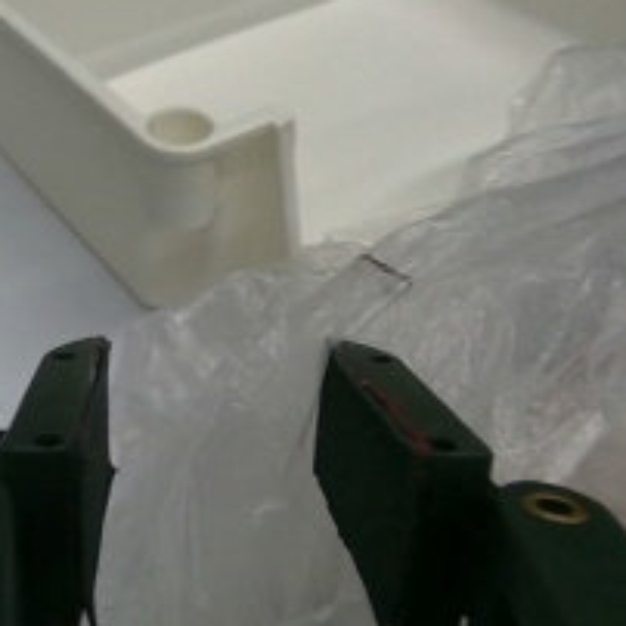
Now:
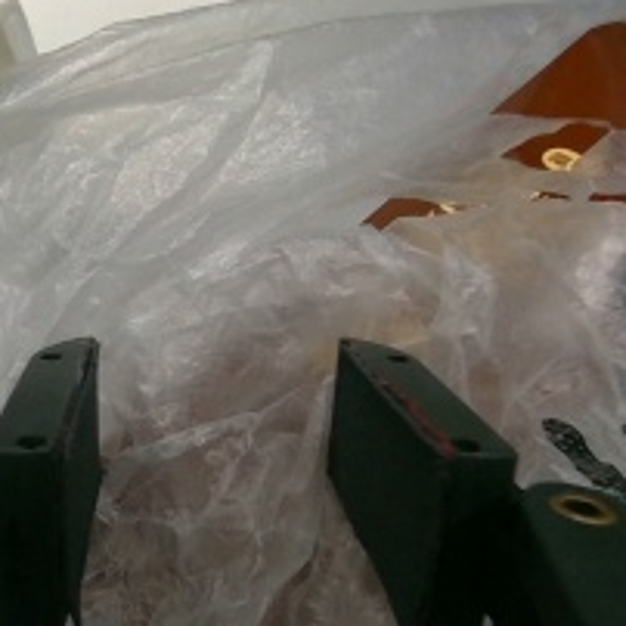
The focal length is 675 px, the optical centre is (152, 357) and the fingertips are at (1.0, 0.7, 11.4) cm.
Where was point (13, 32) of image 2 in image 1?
[285, 146]
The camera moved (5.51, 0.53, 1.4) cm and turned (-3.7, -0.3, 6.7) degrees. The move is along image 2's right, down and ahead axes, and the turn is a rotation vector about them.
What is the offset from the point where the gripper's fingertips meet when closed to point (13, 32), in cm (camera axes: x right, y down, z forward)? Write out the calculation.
In image 1: (285, 146)
Lens distortion: small
Corrected for the turn = (285, 146) rotated by (3.7, 0.3, -6.7) degrees = (263, 82)
Parallax in x = 263 - 13 = 250 px
Pixels from centre = 263 - 152 = 111 px
Depth = (focal length * move right - pixels from centre * move ahead) / parallax = (675 * 5.51 - 111 * 1.4) / 250 = (3719.25 - 155.4) / 250 = 3563.85 / 250 = 14.3 cm
Right of the camera = (x - centre x) * depth / focal length = (13 - 152) * 14.3 / 675 = -2.9 cm
Down from the camera = (y - centre y) * depth / focal length = (32 - 357) * 14.3 / 675 = -6.9 cm
Offset = (right, down, depth) - fingertips = (-2.9, -6.9, 14.3) - (1.0, 0.7, 11.4) = (-3.9, -7.6, 2.9) cm
Would closing now pinch that exact spot? no
